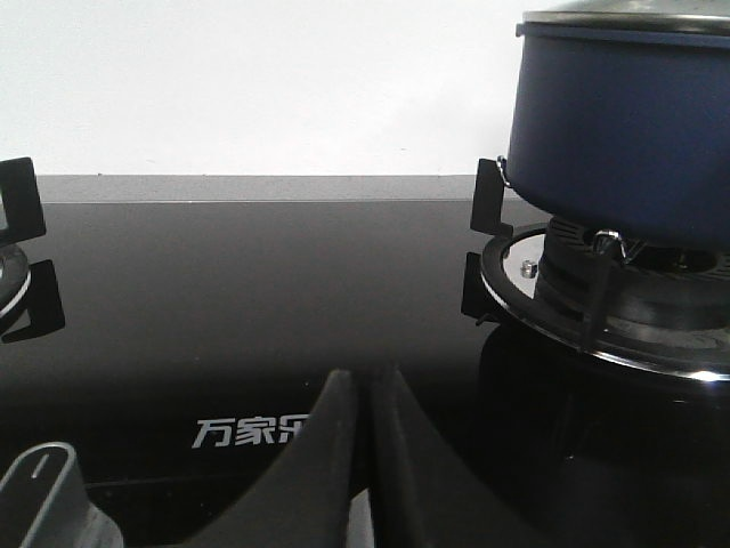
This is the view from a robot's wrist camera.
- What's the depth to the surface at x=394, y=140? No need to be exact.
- 55 centimeters
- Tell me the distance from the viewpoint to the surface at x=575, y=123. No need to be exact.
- 25 centimeters
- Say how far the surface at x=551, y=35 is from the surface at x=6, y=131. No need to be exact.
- 47 centimeters
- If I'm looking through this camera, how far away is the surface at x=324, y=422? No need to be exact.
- 9 centimeters
